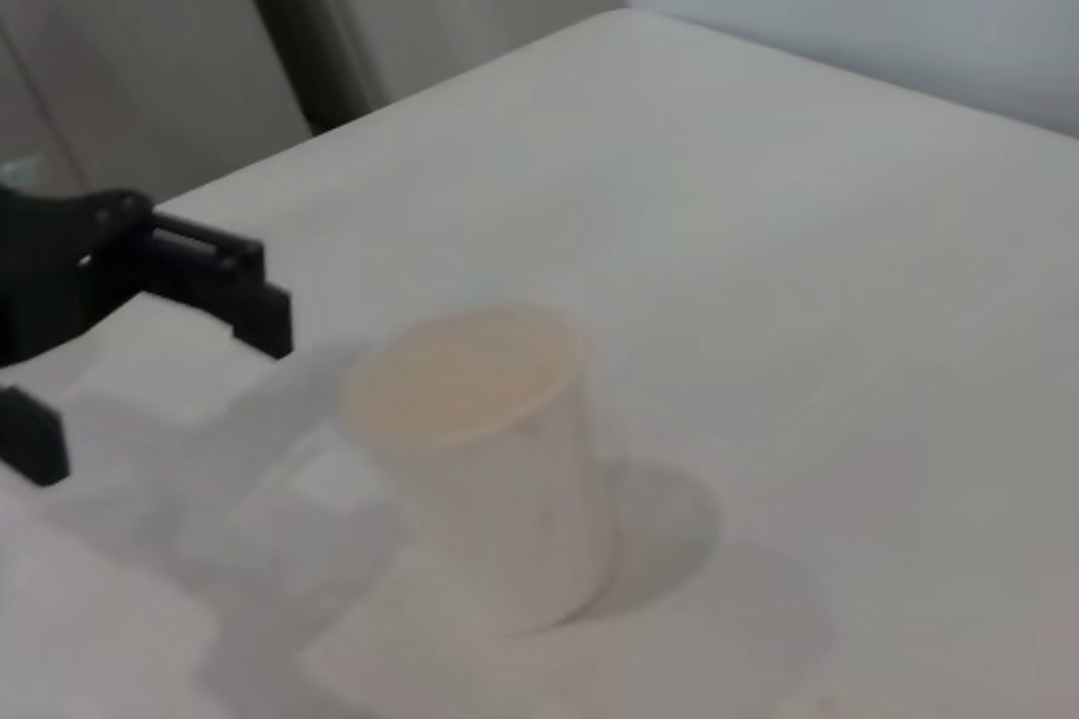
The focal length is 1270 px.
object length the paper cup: 3.8 in
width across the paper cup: 2.5 in
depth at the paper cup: 13.5 in
